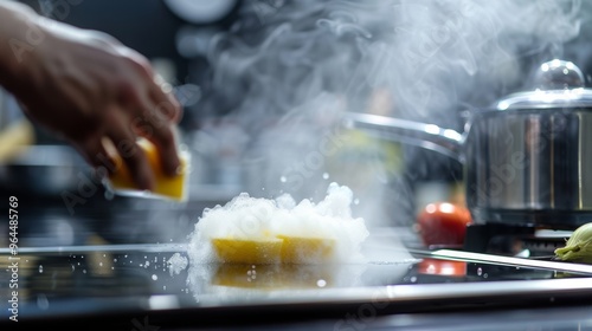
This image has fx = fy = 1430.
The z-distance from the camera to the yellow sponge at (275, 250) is 120.9 cm.
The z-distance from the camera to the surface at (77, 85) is 114.5 cm.
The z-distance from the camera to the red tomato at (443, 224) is 174.2 cm.
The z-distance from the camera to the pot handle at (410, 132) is 162.3 cm.
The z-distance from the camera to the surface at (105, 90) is 115.9 cm.
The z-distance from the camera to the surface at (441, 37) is 181.3 cm.
